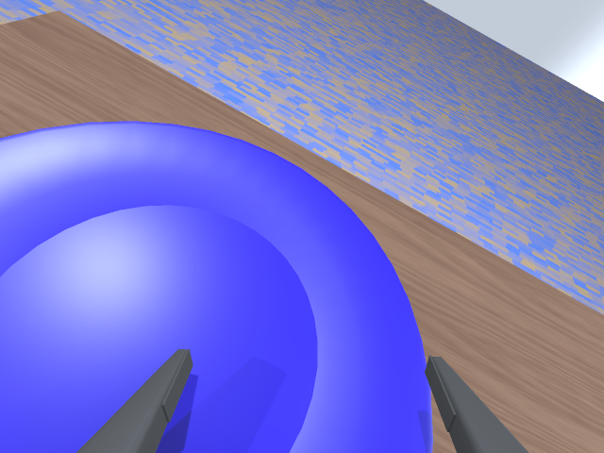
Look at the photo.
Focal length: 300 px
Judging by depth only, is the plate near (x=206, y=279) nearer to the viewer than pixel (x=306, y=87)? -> yes
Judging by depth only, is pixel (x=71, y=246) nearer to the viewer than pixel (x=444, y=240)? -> yes
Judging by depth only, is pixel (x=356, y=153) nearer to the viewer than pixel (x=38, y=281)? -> no
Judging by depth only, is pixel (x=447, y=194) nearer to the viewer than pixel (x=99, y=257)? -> no
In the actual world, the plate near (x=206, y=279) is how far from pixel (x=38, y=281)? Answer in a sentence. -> It's about 0.072 m.
